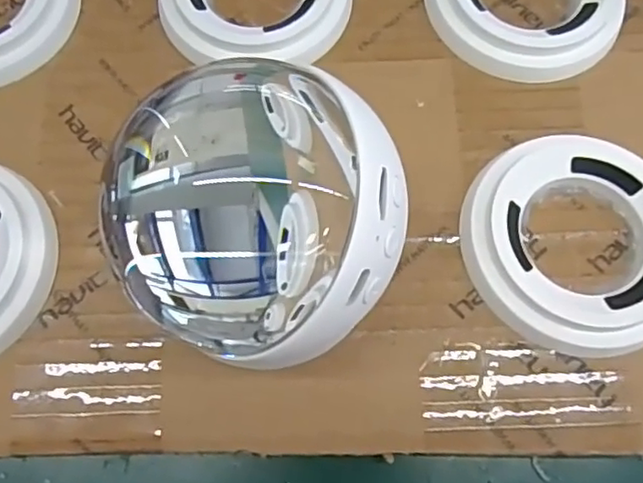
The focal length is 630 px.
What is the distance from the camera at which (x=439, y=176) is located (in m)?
0.22

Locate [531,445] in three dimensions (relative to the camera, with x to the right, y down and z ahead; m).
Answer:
(0.061, 0.060, 0.195)

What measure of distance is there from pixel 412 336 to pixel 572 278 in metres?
0.06

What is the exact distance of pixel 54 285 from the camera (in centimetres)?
20.1

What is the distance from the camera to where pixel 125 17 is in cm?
23.4

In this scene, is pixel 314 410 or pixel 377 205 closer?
pixel 377 205

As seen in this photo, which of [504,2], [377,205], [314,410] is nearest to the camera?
[377,205]

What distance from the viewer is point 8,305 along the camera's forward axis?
191 millimetres

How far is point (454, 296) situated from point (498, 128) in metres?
0.06

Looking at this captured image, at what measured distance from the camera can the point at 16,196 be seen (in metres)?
0.20

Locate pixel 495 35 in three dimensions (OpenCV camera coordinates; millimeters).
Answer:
(62, -75, 227)

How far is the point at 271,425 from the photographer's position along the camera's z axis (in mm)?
193

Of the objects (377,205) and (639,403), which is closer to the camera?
(377,205)

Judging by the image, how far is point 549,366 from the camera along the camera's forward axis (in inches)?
7.94

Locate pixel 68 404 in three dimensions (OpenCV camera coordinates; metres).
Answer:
(-0.078, 0.049, 0.191)

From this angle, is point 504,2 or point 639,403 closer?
point 639,403

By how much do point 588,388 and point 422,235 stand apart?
2.65 inches

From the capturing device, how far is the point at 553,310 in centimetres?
19.7

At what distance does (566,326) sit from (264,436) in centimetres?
9.7

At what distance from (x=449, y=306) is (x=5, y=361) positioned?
0.14 meters

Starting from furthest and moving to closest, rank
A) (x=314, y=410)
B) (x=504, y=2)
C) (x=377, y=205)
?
(x=504, y=2)
(x=314, y=410)
(x=377, y=205)

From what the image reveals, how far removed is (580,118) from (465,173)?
0.158 feet

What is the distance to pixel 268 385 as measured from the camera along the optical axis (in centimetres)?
19.5
